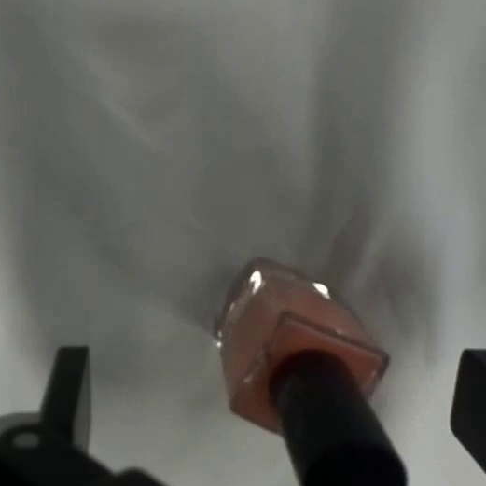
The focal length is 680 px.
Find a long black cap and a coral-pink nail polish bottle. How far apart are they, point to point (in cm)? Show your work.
Long black cap: at (340, 445), depth ≈ 11.3 cm
Coral-pink nail polish bottle: at (250, 360), depth ≈ 15.2 cm
Gap across the image ≈ 1.3 cm
Depth gap = 15.2 − 11.3 = 3.9 cm
Total distance = √(gap across the image² + depth gap²) = √(1.3² + 3.9²) = 4.1 cm
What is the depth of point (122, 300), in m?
0.187
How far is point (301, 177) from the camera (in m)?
0.176
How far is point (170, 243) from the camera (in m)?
0.182
